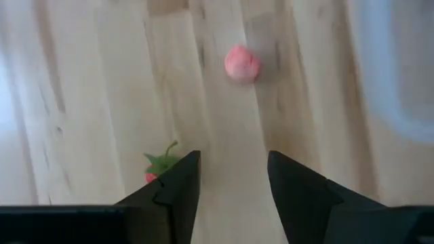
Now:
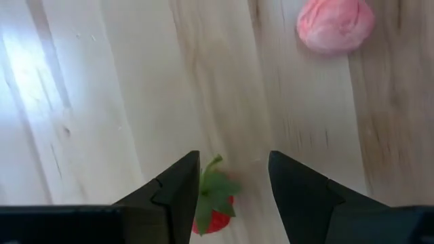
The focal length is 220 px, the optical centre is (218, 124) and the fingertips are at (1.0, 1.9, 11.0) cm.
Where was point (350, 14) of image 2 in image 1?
[248, 58]
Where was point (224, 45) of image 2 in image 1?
[182, 74]
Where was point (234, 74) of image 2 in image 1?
[188, 91]
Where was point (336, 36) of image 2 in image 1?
[242, 69]
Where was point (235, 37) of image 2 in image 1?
[189, 69]
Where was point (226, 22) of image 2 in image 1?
[183, 60]
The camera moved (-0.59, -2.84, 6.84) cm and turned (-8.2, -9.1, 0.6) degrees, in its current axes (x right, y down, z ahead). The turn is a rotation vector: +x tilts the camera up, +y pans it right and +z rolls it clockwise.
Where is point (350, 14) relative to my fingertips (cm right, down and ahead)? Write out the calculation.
In image 1: (248, 58)
Lens distortion: small
With the camera's turn undone = (248, 58) rotated by (8.2, 9.1, -0.6) degrees = (287, 18)
Parallax in x = 287 - 350 = -63 px
Pixels from centre = 287 - 218 = 69 px
Depth = (focal length * move right - pixels from centre * move ahead) / parallax = (220 * (-0.59) - 69 * 6.84) / (-63) = (-129.8 - 471.96) / (-63) = -601.76 / (-63) = 9.6 cm
Right of the camera = (x - centre x) * depth / focal length = (350 - 218) * 9.6 / 220 = 5.8 cm
Down from the camera = (y - centre y) * depth / focal length = (14 - 124) * 9.6 / 220 = -4.8 cm
Offset = (right, down, depth) - fingertips = (5.8, -4.8, 9.6) - (1.0, 1.9, 11.0) = (4.8, -6.7, -1.4) cm
Is that point where the fingertips would close? no
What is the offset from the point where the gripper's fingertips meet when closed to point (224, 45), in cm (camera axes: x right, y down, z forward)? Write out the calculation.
In image 1: (182, 74)
Lens distortion: small
With the camera's turn undone = (182, 74) rotated by (8.2, 9.1, -0.6) degrees = (216, 41)
Parallax in x = 216 - 224 = -8 px, too small to triangulate
Depth ≈ 12.6 cm
Right of the camera = (x - centre x) * depth / focal length = (224 - 218) * 12.6 / 220 = 0.3 cm
Down from the camera = (y - centre y) * depth / focal length = (45 - 124) * 12.6 / 220 = -4.5 cm
Offset = (right, down, depth) - fingertips = (0.3, -4.5, 12.6) - (1.0, 1.9, 11.0) = (-0.7, -6.4, 1.6) cm
Is that point where the fingertips would close? no
